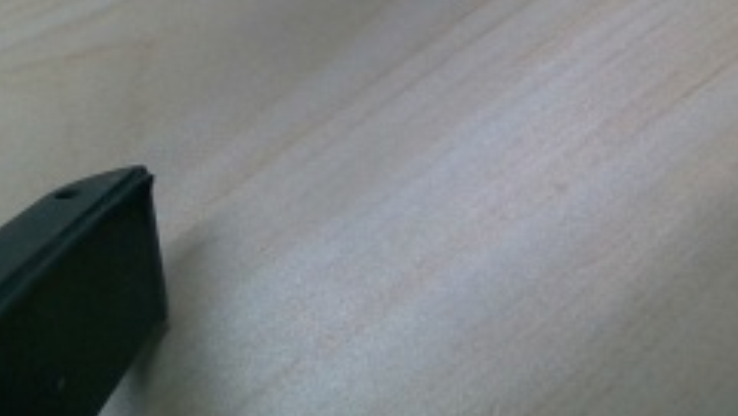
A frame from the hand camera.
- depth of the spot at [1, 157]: 11.3 cm
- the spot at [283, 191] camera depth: 10.8 cm
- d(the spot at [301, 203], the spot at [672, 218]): 5.8 cm
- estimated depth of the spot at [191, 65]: 11.8 cm
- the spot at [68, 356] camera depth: 7.2 cm
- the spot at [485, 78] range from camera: 11.3 cm
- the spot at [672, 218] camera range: 10.2 cm
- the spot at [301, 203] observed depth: 10.7 cm
